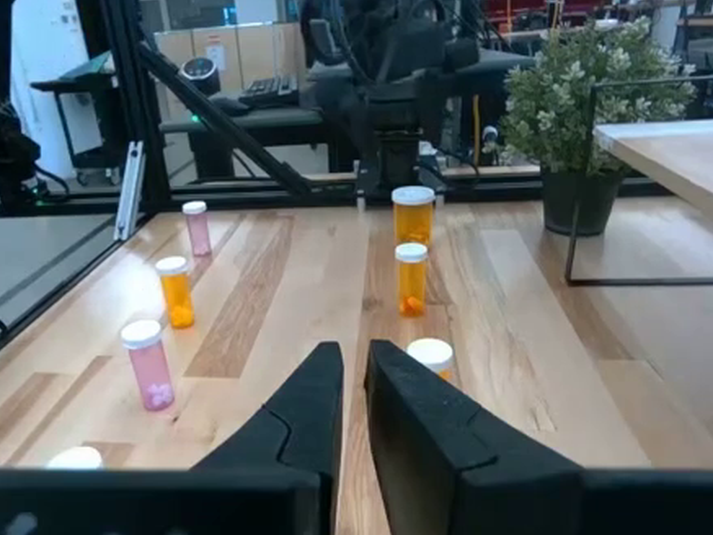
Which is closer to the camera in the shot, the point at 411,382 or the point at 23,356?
the point at 411,382

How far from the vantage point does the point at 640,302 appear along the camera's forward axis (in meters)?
0.489

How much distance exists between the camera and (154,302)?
51.8 cm

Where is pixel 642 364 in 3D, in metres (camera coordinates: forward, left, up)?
(0.407, -0.208, -0.072)

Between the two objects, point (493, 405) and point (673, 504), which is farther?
point (493, 405)

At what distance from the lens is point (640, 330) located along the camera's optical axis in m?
0.448

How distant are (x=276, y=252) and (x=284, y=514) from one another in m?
0.597

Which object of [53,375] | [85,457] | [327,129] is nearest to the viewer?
[85,457]

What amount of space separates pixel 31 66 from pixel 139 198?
3830 millimetres

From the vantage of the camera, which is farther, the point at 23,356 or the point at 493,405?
the point at 23,356

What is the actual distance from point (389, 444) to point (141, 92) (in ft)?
2.413

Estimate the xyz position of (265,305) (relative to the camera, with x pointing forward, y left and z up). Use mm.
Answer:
(504, 89, -37)

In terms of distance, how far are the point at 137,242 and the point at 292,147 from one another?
0.551 meters

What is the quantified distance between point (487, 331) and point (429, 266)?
5.28 inches

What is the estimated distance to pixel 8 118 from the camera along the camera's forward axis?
0.748m

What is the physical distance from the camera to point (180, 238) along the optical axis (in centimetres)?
67.5

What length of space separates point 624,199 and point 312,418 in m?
0.762

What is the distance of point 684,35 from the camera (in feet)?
14.446

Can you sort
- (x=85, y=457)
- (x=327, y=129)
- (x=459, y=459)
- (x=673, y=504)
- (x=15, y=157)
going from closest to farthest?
(x=673, y=504), (x=459, y=459), (x=85, y=457), (x=15, y=157), (x=327, y=129)

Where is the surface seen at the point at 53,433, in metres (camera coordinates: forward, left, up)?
(0.347, 0.212, -0.116)

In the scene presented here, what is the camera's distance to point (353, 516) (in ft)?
0.940

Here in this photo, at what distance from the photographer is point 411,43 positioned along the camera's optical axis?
19.68 inches

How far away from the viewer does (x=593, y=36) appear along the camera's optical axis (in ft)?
1.799
